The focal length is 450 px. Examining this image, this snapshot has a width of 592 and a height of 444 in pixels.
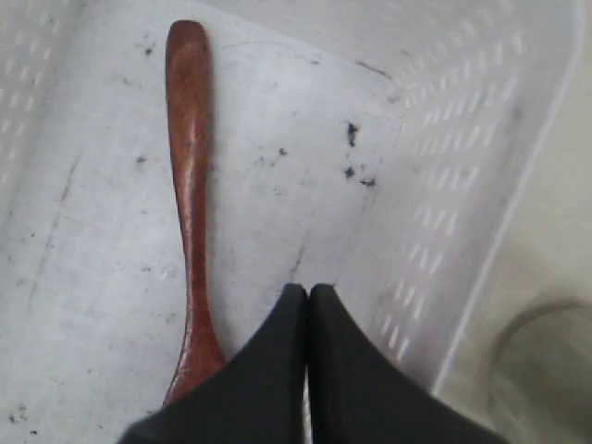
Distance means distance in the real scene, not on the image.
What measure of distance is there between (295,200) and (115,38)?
3.43 inches

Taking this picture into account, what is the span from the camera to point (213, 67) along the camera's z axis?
165 millimetres

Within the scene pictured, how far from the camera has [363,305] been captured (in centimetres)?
17.3

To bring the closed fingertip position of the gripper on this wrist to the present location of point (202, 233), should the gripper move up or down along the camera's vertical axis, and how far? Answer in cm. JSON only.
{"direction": "up", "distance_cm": 2.3}

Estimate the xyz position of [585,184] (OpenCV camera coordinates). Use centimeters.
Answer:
(10.6, -0.7, 16.8)

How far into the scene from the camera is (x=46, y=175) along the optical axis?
17.0cm

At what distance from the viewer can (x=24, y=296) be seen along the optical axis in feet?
0.57

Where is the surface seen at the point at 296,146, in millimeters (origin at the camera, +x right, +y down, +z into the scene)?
(0, -21, 168)

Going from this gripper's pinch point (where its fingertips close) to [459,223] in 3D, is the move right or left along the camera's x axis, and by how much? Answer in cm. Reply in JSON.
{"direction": "right", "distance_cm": 5.9}

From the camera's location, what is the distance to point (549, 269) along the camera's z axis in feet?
0.56

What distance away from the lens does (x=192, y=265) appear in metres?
0.16

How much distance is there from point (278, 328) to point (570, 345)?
0.450ft

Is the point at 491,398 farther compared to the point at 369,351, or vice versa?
the point at 491,398

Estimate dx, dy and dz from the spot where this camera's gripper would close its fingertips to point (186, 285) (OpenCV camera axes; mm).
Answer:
(-41, -4, 43)

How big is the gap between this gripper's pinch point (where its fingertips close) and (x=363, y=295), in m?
0.06

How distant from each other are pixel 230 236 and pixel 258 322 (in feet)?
0.11

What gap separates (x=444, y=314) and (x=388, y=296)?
0.072ft

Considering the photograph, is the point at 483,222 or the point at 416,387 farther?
the point at 483,222

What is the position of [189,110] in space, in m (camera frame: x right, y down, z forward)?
(-0.037, -0.032, 0.157)

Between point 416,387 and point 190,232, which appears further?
point 190,232

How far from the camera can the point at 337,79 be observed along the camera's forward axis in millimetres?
165

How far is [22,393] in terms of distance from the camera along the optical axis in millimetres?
177

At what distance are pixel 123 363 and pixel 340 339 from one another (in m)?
0.12

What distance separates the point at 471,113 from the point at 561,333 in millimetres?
89

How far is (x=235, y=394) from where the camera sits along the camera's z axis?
0.07 metres
